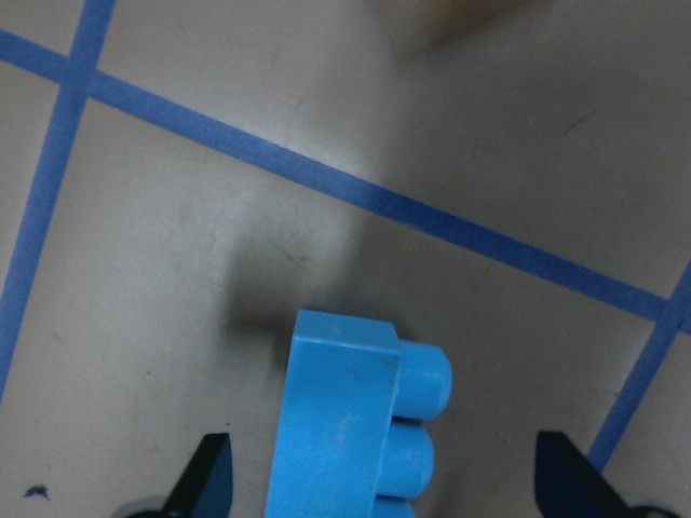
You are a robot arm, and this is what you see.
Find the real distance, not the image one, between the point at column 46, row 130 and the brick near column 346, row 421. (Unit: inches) 5.8in
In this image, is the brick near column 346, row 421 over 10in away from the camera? No
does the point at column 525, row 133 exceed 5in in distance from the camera Yes
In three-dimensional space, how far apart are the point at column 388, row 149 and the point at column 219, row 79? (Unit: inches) 2.5in
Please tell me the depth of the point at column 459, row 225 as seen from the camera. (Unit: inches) 7.3in
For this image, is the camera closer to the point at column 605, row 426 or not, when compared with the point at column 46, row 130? No
